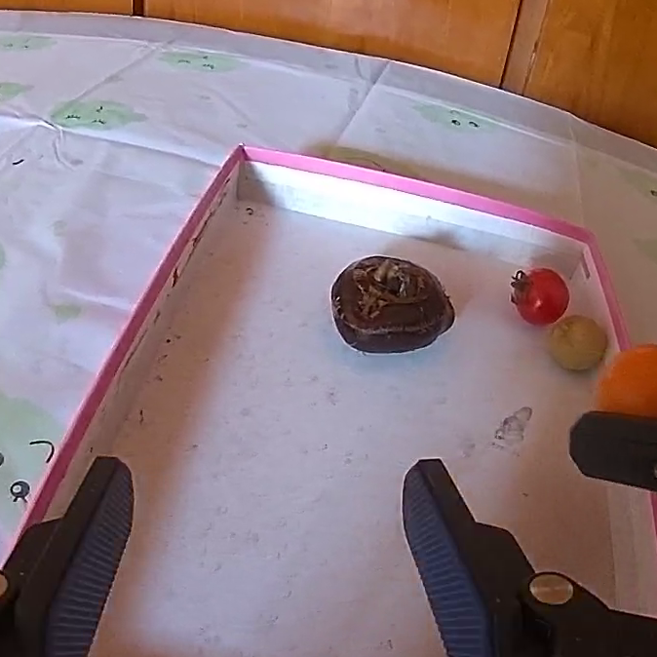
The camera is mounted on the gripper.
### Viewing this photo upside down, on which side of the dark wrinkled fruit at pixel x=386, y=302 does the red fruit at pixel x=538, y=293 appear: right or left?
Left.

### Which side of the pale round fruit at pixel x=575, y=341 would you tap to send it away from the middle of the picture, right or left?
Left.

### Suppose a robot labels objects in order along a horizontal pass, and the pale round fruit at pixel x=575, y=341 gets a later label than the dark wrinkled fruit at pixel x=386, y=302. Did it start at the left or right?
Left.

